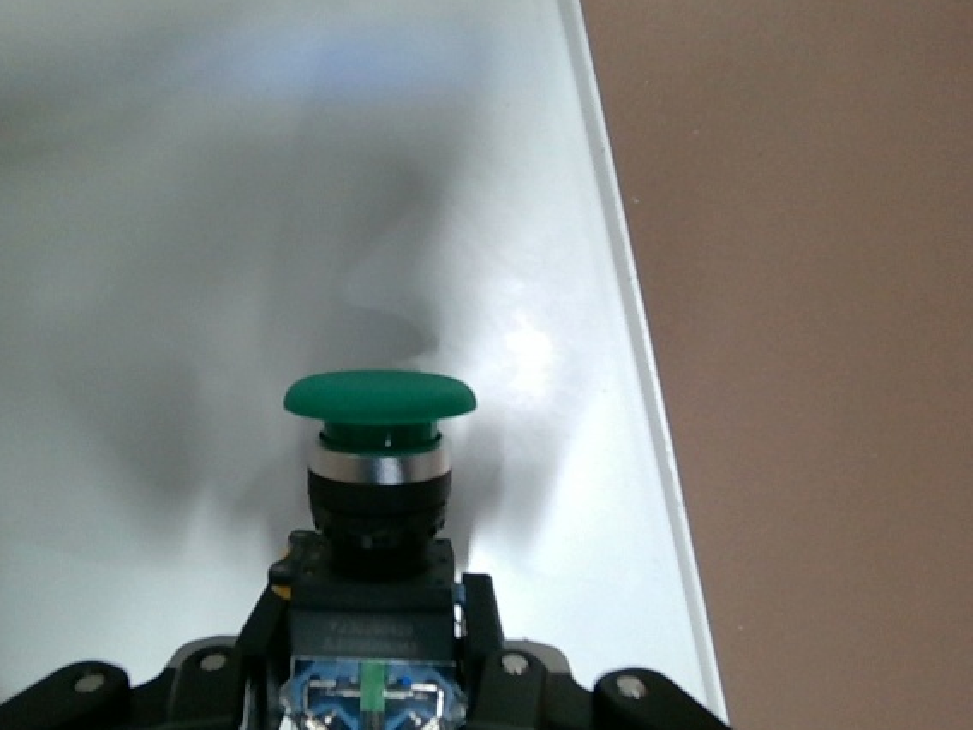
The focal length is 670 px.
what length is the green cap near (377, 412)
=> Based on the photo, the length of the green cap near (377, 412) is estimated at 3.7 cm.
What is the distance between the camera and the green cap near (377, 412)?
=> The green cap near (377, 412) sits 13.2 cm from the camera.
